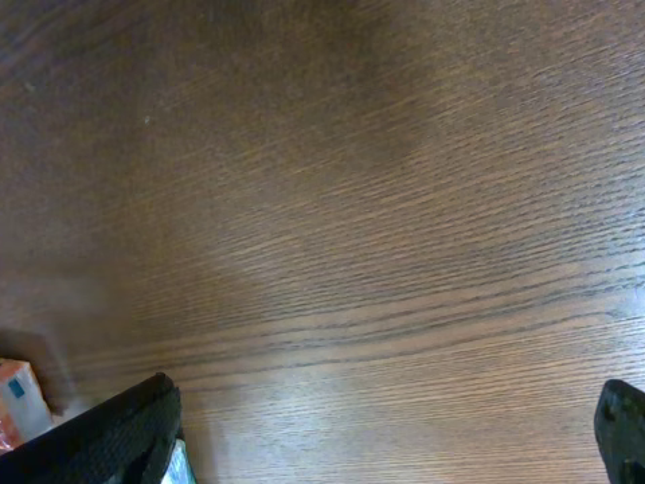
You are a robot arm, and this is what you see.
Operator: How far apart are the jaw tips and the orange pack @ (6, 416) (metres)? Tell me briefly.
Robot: 0.289m, roughly.
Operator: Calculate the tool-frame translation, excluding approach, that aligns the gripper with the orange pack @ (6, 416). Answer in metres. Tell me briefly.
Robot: You'd move 0.228m left and 0.132m down.
